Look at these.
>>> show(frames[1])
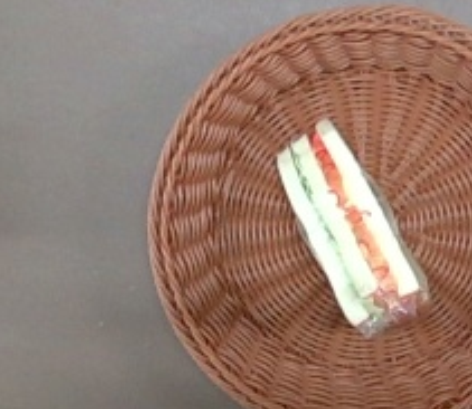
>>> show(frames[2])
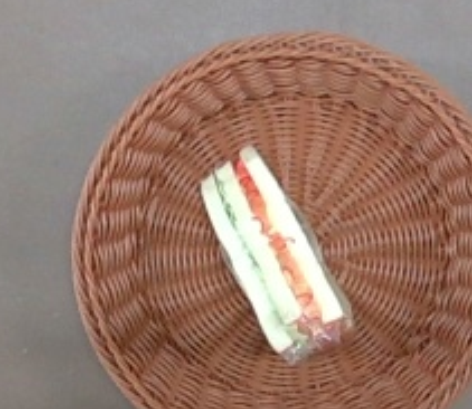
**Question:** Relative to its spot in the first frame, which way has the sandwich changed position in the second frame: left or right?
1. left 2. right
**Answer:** 1. left

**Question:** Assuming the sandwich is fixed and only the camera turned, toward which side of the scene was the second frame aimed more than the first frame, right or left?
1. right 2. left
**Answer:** 1. right

